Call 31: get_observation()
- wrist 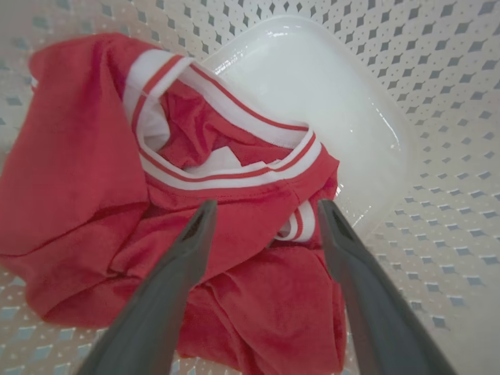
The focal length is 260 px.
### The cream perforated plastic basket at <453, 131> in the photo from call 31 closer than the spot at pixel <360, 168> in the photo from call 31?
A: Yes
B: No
A: Yes

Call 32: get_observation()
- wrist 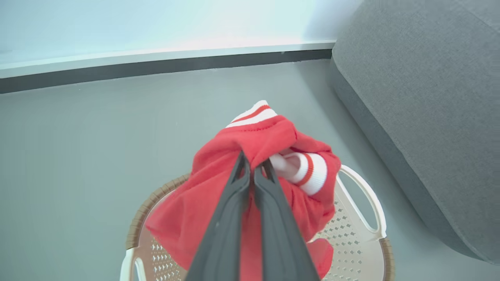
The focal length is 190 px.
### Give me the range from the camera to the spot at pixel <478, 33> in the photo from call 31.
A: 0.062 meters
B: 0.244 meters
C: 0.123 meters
C: 0.123 meters

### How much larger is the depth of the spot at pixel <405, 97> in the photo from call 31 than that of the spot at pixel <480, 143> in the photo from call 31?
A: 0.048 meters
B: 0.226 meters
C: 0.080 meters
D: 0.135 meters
A: 0.048 meters

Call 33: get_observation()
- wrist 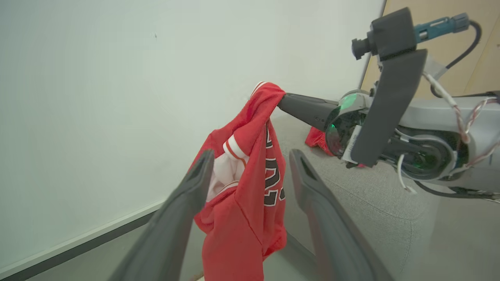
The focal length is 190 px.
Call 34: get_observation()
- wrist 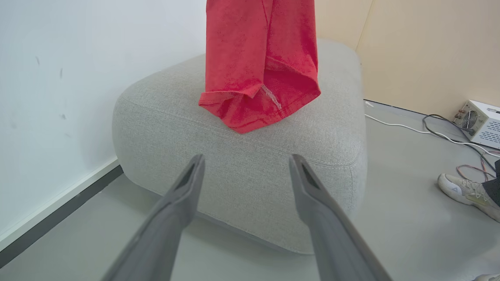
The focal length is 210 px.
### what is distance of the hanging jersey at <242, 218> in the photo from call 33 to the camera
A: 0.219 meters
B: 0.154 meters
A: 0.219 meters

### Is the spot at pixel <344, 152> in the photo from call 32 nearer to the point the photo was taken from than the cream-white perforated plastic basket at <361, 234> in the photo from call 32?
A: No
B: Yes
A: No

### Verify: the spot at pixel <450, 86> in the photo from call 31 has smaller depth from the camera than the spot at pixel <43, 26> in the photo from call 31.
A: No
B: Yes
A: No

